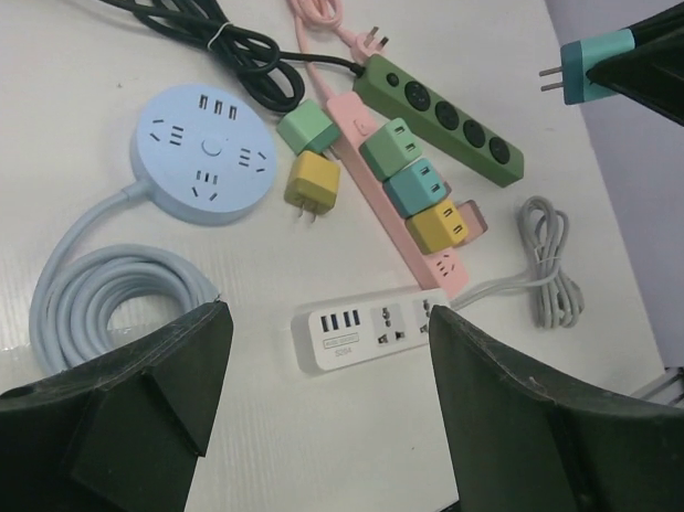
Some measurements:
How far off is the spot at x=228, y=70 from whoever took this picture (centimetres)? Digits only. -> 39.2
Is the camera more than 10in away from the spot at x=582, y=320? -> yes
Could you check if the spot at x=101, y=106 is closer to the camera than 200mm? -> no
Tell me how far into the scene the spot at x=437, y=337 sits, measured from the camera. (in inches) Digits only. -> 5.3
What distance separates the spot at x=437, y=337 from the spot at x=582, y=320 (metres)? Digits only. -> 0.554
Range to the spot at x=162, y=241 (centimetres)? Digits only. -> 32.4
